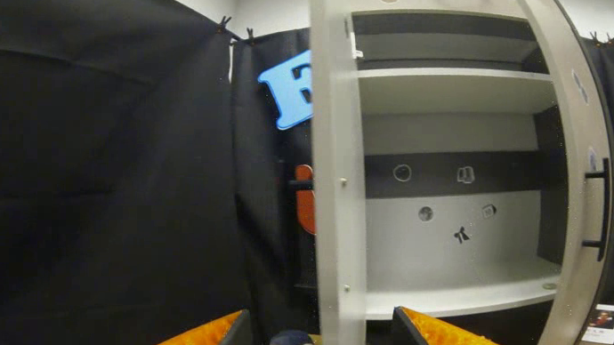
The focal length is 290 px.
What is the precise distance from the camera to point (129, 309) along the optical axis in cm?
63.5

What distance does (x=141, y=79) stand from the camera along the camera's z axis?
2.379ft

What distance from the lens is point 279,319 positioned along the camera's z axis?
111.6 cm

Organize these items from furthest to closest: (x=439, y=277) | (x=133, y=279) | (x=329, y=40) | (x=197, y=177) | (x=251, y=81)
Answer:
(x=251, y=81) → (x=197, y=177) → (x=133, y=279) → (x=439, y=277) → (x=329, y=40)

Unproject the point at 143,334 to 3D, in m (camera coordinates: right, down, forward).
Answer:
(-0.521, 0.551, 0.644)

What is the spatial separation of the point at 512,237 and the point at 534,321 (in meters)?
0.290

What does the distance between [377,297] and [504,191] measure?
0.446m

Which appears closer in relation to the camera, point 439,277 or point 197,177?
point 439,277

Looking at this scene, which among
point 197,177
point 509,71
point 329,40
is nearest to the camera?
point 329,40

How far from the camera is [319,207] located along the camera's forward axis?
18.7cm

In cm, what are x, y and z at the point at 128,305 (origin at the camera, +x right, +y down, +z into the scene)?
(-53.5, 42.5, 63.6)

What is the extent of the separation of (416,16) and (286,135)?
760 millimetres

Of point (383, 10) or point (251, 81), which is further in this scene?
point (251, 81)

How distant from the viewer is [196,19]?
0.885 metres

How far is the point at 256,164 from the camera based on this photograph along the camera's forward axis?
3.670 feet

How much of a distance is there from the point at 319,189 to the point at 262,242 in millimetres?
999

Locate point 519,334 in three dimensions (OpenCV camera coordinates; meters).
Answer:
(0.529, 0.459, 0.458)

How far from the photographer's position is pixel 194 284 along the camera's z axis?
2.818ft

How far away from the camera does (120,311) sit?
0.607m

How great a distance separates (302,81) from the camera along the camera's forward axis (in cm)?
110.0

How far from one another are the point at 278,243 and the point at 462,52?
0.983m

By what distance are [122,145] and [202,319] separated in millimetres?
705

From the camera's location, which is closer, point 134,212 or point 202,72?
point 134,212
